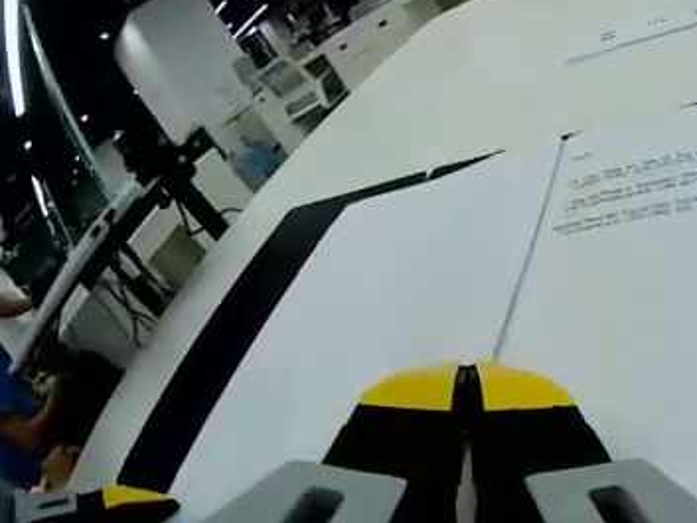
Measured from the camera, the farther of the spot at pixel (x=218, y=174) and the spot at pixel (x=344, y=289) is the spot at pixel (x=218, y=174).
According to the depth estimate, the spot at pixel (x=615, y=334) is 10.4 centimeters from the camera.
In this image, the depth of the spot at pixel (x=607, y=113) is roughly 18.9 centimeters.
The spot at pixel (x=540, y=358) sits 11.9 centimeters from the camera.
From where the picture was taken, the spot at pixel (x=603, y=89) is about 20.7 centimeters away.
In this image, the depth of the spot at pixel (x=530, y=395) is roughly 8.7 centimeters.
